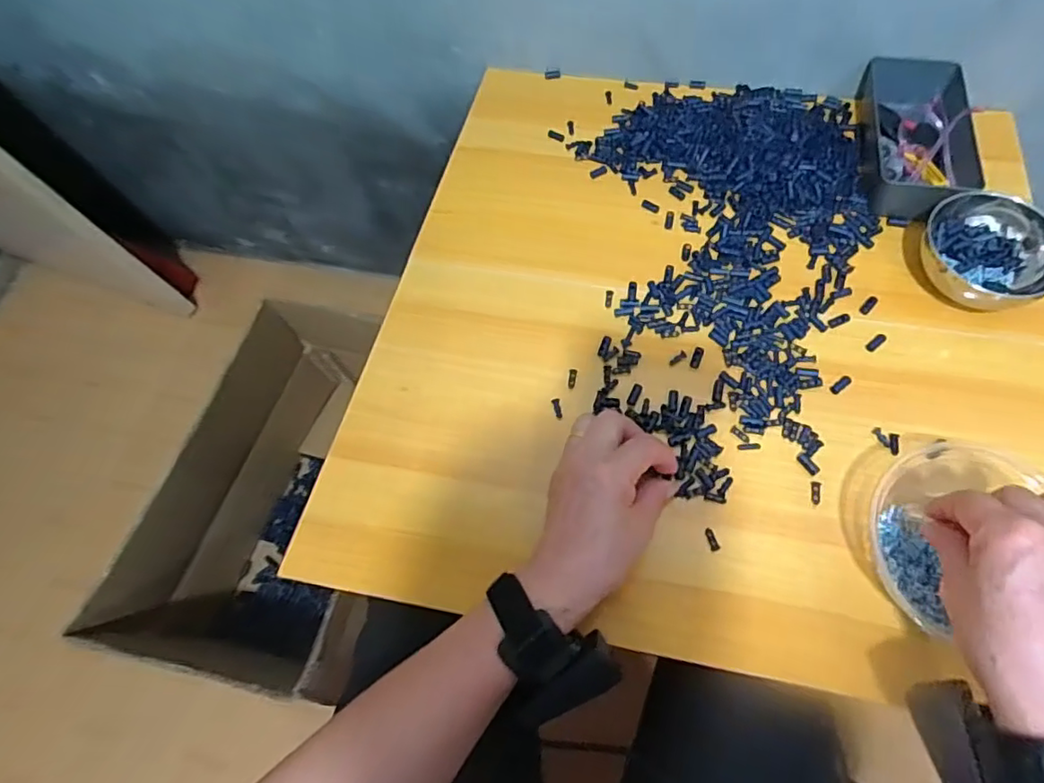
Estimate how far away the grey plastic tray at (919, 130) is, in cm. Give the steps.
Opposite edges: (909, 58), (909, 222)
Real size ≈ 16.4 cm
Apparent size = 222 - 58 = 164 px
Focal length ≈ 580 px
Depth = focal length · real size / apparent size = 580 · 16.4 / 164 = 58.0 cm
